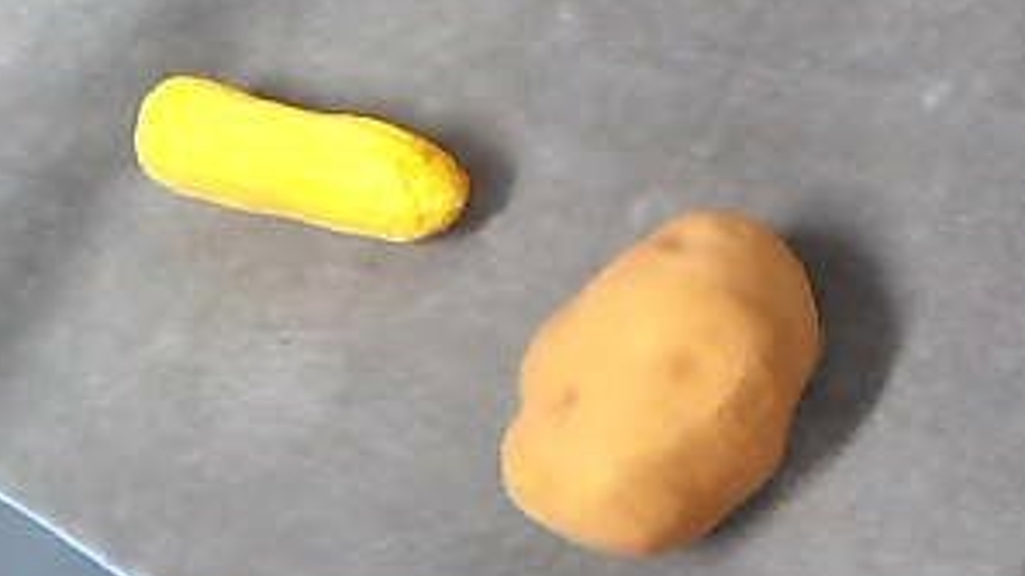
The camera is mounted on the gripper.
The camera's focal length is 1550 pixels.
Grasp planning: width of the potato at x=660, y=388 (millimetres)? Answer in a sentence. My estimate is 90 millimeters.
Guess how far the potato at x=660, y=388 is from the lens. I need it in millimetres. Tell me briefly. Somewhere near 363 millimeters.
